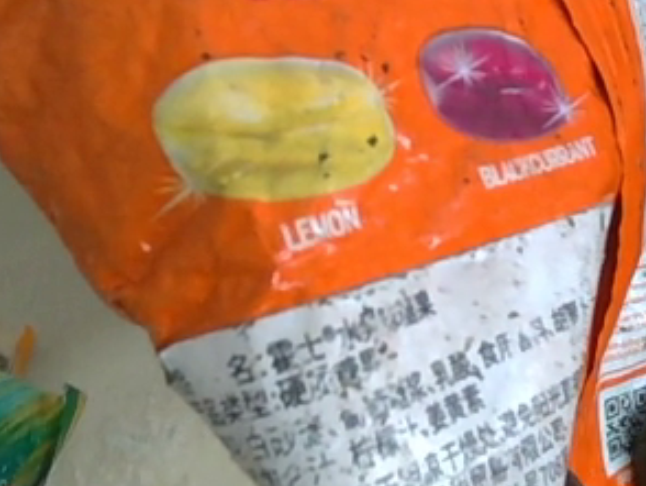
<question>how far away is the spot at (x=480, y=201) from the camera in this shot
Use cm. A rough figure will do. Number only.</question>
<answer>7</answer>
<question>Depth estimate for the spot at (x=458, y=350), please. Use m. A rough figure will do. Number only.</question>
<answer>0.07</answer>
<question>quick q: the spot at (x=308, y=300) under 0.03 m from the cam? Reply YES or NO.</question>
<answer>NO</answer>
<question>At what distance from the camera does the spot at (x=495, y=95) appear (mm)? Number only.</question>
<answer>74</answer>
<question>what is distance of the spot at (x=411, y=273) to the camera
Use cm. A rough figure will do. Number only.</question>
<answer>7</answer>
